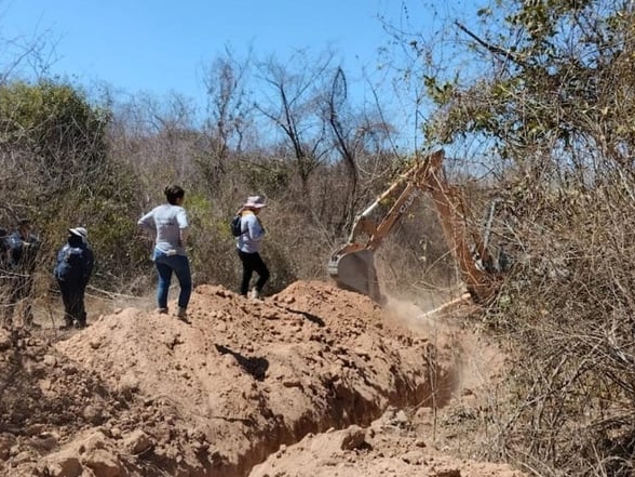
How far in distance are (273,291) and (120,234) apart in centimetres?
330

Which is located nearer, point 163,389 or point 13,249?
point 163,389

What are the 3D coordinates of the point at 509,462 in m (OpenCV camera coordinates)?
(1.42, 1.66, 5.88)

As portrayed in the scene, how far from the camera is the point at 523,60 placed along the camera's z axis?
6771 millimetres

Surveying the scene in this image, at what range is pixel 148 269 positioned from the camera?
15.9m

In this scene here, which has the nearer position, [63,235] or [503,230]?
[503,230]

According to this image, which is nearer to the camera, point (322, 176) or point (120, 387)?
point (120, 387)

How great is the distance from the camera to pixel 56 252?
13.4 metres

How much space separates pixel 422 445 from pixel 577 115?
9.14 feet

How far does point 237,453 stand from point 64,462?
6.48ft

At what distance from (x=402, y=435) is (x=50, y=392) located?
3128 mm

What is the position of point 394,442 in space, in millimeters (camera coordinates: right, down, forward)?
(608, 1608, 6234)

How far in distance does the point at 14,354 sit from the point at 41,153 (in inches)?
373

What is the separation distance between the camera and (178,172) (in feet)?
69.7

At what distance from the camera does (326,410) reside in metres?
8.50

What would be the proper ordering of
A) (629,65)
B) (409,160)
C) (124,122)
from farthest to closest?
(124,122) > (409,160) > (629,65)

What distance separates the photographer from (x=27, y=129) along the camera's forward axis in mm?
14557

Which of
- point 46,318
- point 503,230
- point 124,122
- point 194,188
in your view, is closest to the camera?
point 503,230

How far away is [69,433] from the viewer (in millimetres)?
6236

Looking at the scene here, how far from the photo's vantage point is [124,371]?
7633 millimetres

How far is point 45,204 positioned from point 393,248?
6.75 meters

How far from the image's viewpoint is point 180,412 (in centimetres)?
712

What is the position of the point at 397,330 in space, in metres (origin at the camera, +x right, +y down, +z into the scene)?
(1.17, 1.33, 11.48)
